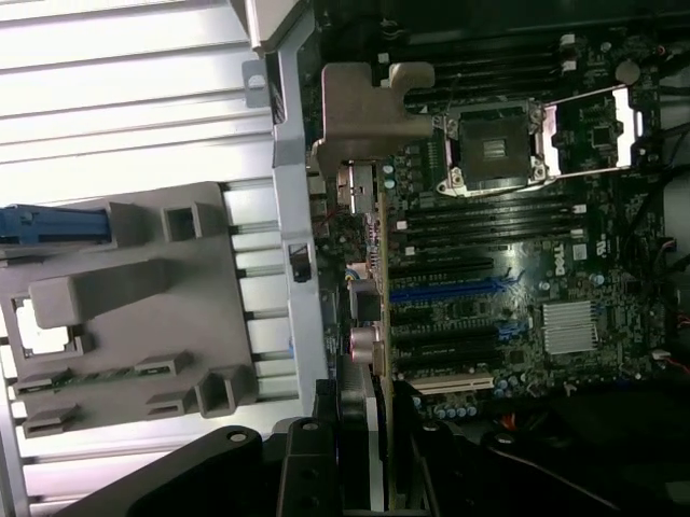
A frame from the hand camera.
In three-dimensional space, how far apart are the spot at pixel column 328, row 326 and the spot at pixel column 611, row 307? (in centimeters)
26.6 centimetres
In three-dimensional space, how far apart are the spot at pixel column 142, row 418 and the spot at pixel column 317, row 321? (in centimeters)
26.9 centimetres
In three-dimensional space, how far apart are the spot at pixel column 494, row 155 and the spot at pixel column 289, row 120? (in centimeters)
20.3 centimetres
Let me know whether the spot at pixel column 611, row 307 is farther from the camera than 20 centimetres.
yep
